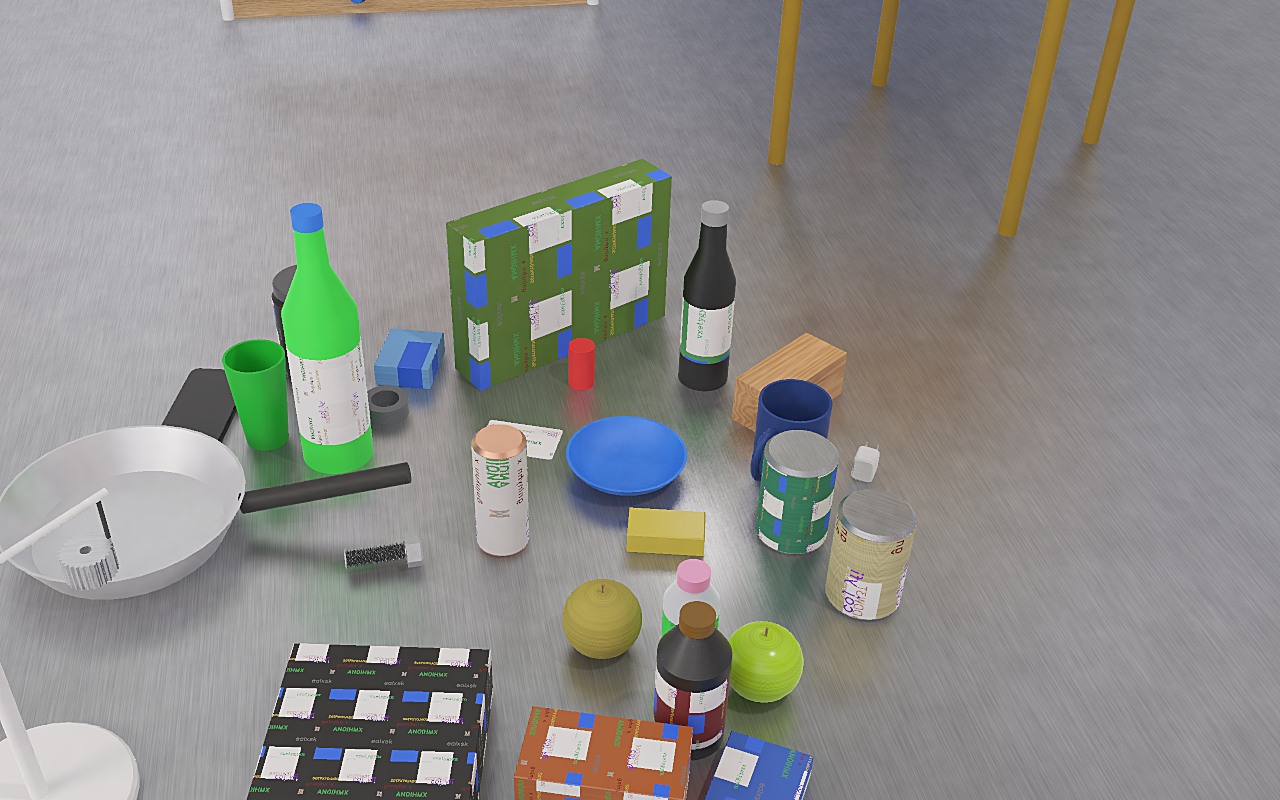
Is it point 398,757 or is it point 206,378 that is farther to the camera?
point 206,378

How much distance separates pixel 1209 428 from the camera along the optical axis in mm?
1538

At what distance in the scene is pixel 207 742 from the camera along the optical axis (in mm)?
1131

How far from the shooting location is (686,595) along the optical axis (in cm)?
115.5

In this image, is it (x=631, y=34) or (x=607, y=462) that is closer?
(x=607, y=462)

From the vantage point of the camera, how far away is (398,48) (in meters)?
2.381

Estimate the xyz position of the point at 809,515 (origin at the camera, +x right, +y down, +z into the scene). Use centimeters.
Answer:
(16.9, 11.5, 130.8)

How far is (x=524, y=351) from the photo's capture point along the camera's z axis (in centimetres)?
156.4

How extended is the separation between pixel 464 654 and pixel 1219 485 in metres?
0.862

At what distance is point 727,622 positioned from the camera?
4.148 ft

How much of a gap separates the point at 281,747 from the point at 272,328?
0.711 meters

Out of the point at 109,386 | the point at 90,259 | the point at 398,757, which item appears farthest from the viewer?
the point at 90,259

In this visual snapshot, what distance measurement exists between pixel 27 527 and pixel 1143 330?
4.407ft

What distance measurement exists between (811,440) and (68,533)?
756mm

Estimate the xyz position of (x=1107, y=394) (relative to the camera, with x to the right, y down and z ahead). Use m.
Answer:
(0.565, -0.007, 1.587)

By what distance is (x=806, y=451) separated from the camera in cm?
130.3

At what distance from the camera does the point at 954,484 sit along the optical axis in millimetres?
1441

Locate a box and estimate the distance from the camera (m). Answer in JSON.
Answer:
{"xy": [409, 358], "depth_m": 1.550}
